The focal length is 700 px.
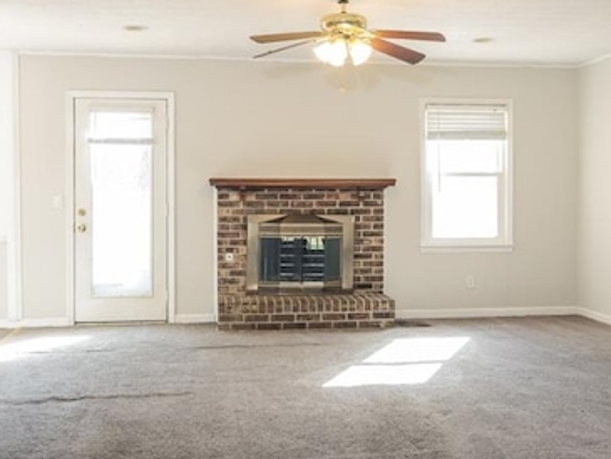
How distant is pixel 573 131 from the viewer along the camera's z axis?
6863 mm

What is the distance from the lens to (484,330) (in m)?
5.99

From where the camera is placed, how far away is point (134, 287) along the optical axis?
21.2 ft

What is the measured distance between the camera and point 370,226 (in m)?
6.57

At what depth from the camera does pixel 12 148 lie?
6244mm

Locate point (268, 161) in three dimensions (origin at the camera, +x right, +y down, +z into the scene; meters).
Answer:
(-0.34, -0.63, 6.52)

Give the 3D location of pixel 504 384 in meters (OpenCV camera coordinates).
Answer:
(1.21, 0.94, 4.27)

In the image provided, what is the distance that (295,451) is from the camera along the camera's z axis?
318cm

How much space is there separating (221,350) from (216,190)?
1.72 meters

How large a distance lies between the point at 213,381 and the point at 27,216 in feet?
9.43

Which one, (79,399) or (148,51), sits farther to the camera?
(148,51)

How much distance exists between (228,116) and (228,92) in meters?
0.22

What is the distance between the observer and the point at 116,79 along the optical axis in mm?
6368

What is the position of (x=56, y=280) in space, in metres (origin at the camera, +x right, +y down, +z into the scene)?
(-2.22, 0.45, 6.35)

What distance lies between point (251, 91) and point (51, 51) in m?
1.79

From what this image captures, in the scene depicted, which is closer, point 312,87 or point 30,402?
point 30,402

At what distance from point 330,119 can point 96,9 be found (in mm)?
2483

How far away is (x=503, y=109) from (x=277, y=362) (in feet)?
11.6

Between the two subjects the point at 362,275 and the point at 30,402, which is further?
the point at 362,275

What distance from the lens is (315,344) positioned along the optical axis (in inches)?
215

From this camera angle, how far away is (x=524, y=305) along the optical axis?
6836mm
